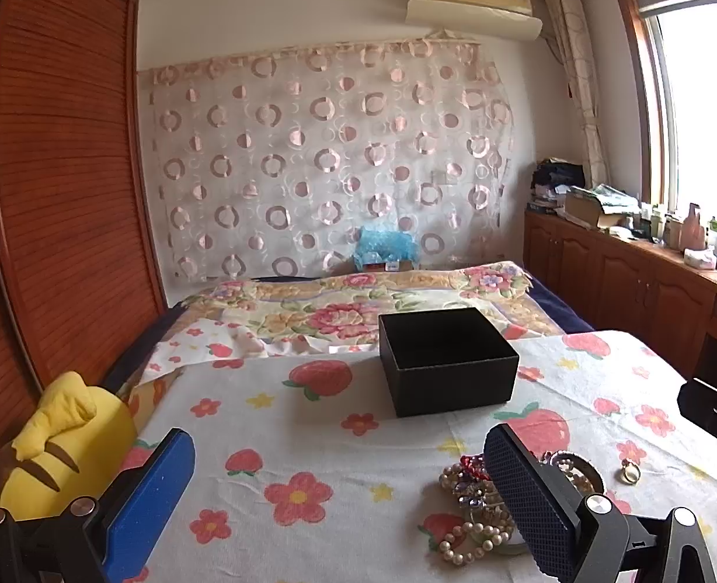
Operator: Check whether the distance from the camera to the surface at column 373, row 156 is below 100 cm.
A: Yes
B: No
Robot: B
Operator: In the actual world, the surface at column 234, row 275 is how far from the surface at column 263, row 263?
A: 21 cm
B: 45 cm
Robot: A
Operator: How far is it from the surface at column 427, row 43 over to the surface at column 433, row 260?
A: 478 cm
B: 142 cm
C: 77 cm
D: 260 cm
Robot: B
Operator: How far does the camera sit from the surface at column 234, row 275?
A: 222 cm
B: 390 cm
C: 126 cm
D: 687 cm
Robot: A
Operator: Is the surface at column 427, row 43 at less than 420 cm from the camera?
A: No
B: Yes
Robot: B
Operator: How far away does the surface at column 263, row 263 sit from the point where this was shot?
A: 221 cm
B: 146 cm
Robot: A
